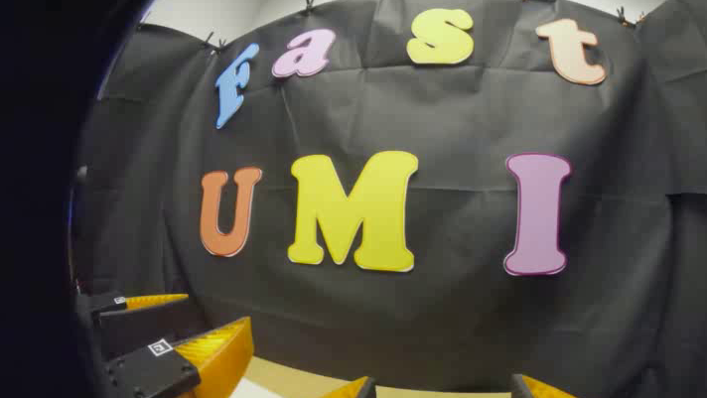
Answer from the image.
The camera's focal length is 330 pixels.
* **pixel (244, 236) z-depth:** 946 millimeters
* **pixel (443, 250) z-depth:** 695 millimeters
* **pixel (695, 236) z-depth:** 514 millimeters
* **pixel (581, 189) z-depth:** 638 millimeters
* **pixel (464, 63) z-depth:** 775 millimeters
* **pixel (244, 103) z-depth:** 1051 millimeters
